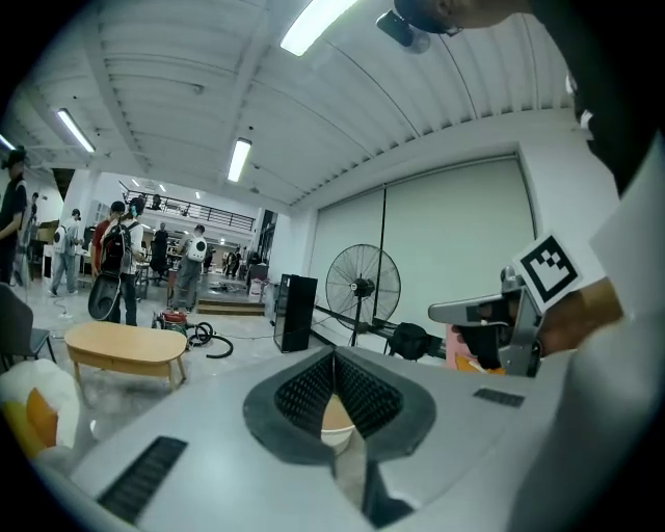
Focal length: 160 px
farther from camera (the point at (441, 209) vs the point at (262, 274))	the point at (262, 274)
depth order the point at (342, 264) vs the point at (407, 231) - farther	the point at (407, 231)
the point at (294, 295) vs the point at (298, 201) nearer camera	the point at (294, 295)
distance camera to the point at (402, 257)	1.88 m
